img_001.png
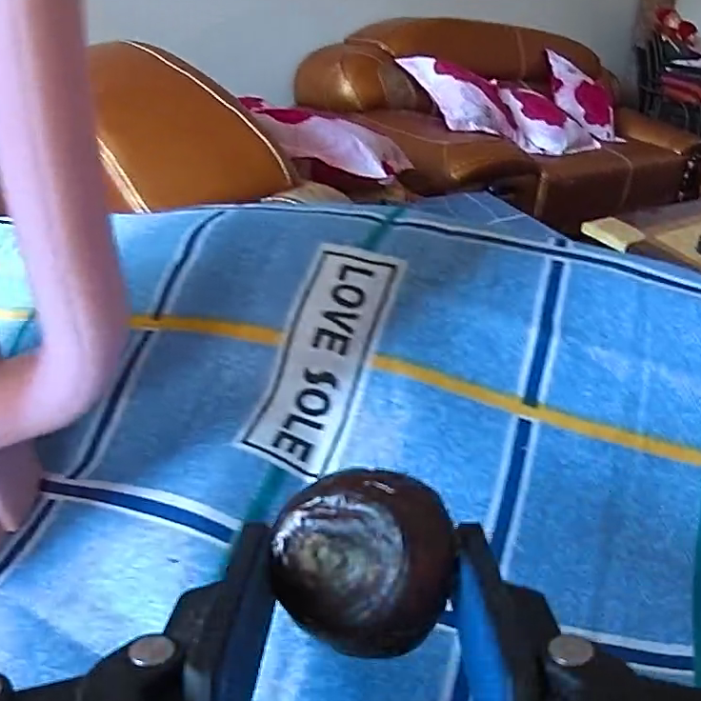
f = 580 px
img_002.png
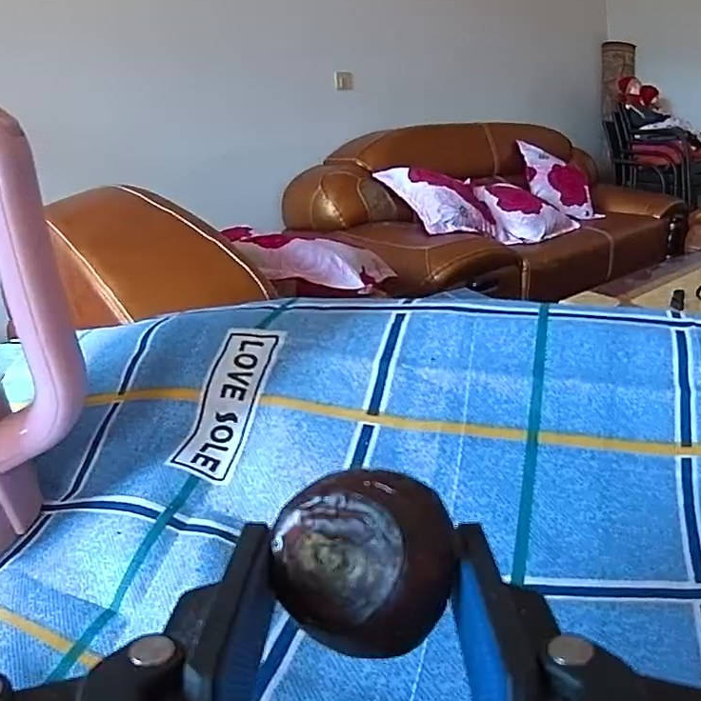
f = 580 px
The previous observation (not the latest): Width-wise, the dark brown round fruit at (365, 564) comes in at 4 cm.
